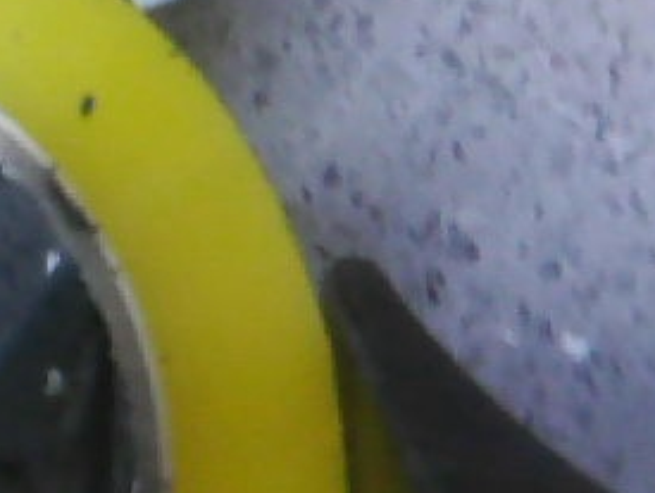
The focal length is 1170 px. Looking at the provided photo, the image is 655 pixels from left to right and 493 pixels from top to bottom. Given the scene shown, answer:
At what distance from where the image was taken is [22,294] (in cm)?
14.3

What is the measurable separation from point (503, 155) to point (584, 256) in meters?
0.015

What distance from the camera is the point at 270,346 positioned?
0.097 metres

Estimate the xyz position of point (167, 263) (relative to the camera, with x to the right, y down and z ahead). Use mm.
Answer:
(-13, 1, 95)

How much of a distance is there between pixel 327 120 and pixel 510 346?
1.38 inches

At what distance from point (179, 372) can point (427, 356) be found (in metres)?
0.020

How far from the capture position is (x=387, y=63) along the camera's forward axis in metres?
0.147

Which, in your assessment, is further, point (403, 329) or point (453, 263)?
point (453, 263)

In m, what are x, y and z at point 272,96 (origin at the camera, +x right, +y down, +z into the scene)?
(-0.007, -0.019, 0.146)

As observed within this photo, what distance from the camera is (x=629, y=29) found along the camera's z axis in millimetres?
149

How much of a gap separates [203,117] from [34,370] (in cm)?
2.5

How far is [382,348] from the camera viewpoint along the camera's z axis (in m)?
0.096

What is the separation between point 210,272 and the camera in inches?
3.81

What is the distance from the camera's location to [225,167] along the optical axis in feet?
0.322

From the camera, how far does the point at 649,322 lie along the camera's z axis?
0.150 m

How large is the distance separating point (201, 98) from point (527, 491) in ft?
0.134

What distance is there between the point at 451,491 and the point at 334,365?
0.080 ft

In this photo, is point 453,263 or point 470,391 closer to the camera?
point 470,391

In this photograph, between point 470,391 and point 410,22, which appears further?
point 410,22

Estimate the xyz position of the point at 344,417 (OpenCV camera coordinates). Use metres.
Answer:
(0.001, 0.013, 0.096)

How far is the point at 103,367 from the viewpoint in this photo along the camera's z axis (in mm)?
94
